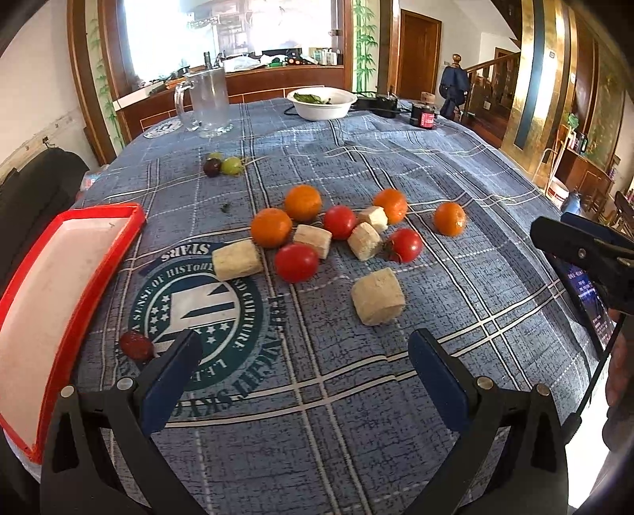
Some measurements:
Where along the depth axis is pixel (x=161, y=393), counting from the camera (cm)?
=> It's roughly 6.6 centimeters from the lens.
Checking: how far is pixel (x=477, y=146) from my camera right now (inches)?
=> That's 14.8 inches.
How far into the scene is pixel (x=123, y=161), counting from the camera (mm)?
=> Roughly 405 millimeters from the viewpoint.
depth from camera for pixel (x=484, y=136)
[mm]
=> Estimated at 2172 millimeters.
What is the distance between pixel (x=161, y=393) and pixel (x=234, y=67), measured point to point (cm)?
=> Best guess: 140.0 centimeters.
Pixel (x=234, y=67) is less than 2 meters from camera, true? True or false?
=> true
